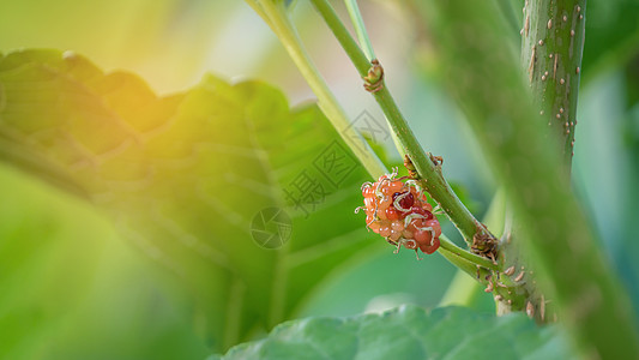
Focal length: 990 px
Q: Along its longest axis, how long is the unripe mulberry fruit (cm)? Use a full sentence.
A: Physically, the unripe mulberry fruit is about 1.5 cm in length.
